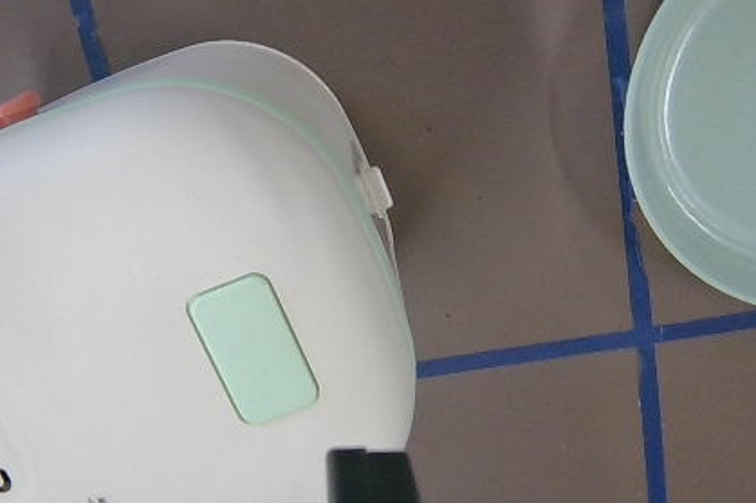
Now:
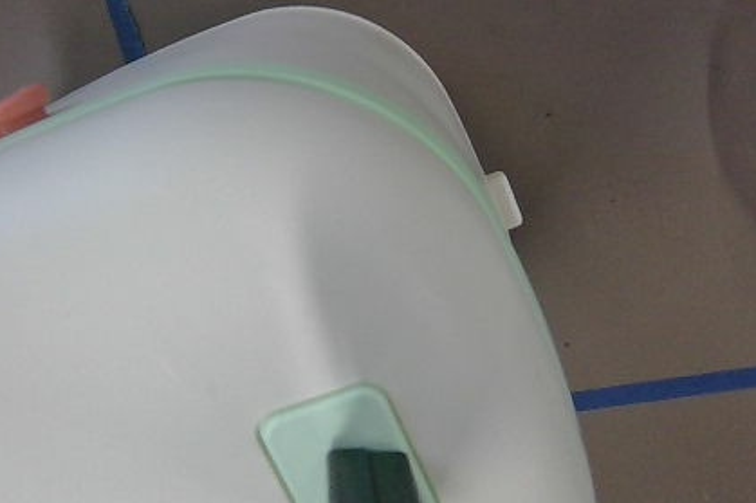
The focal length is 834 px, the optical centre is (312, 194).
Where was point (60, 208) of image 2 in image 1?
[49, 171]
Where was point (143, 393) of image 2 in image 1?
[102, 298]
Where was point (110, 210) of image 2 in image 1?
[83, 172]
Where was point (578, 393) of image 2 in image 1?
[459, 354]
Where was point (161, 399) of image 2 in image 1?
[114, 301]
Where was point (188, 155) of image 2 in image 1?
[136, 136]
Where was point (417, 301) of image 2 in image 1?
[287, 236]
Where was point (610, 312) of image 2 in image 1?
[481, 290]
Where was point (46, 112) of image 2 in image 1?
[37, 111]
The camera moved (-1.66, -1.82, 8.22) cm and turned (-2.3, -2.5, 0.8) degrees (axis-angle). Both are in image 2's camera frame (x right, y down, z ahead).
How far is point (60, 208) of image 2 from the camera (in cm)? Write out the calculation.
In image 1: (49, 171)
Lens distortion: small
Without the rotation = (49, 171) rotated by (2.3, 2.5, -0.8) degrees = (88, 141)
Shift in y = 141 - 208 = -67 px
Pixels from centre = 141 - 194 = -53 px
Depth = (focal length · move down - pixels from centre · move ahead) / shift = (834 · (-1.82) - (-53) · 8.22) / (-67) = (-1517.88 - (-435.66)) / (-67) = -1082.22 / (-67) = 16.2 cm
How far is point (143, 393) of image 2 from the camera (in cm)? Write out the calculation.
In image 1: (102, 298)
Lens distortion: small
Without the rotation = (102, 298) rotated by (2.3, 2.5, -0.8) degrees = (142, 266)
Shift in y = 266 - 393 = -127 px
Pixels from centre = 266 - 194 = 72 px
Depth = (focal length · move down - pixels from centre · move ahead) / shift = (834 · (-1.82) - 72 · 8.22) / (-127) = (-1517.88 - 591.84) / (-127) = -2109.72 / (-127) = 16.6 cm
